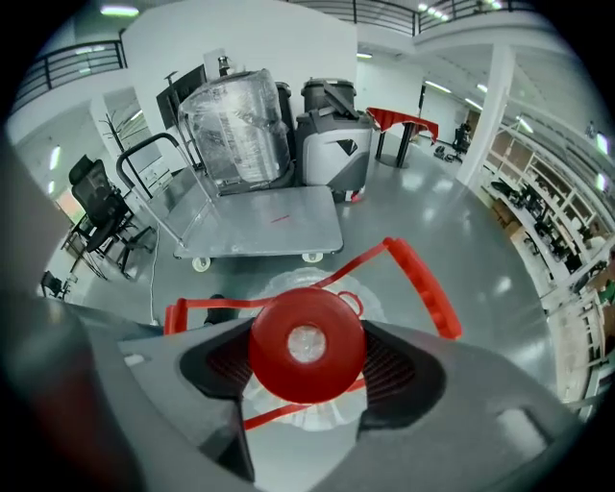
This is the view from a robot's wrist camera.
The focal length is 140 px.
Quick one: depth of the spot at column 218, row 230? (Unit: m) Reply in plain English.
From where the picture was taken, the spot at column 218, row 230 is about 0.87 m away.
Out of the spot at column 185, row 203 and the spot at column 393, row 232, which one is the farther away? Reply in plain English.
In this photo, of the spot at column 185, row 203 and the spot at column 393, row 232, the more distant one is the spot at column 185, row 203.
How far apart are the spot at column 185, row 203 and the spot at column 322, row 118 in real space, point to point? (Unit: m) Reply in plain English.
Taking depth into account, the spot at column 185, row 203 and the spot at column 322, row 118 are 1.87 m apart.
